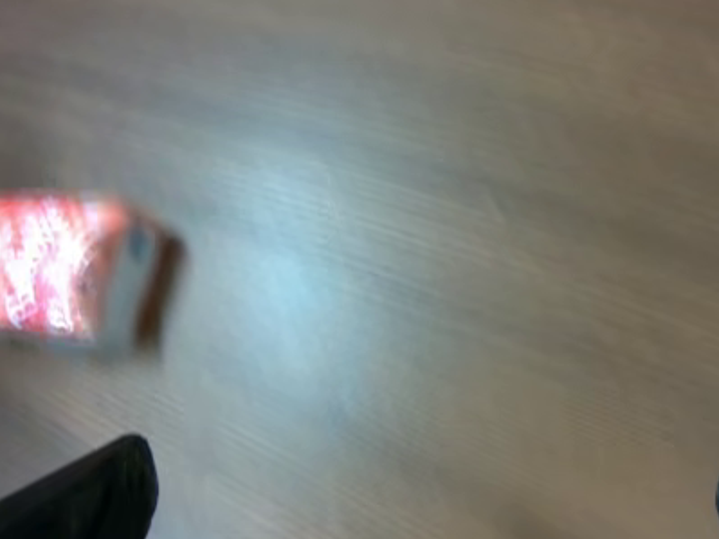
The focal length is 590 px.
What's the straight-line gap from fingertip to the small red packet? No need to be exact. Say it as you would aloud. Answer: One hundred eighty-nine millimetres
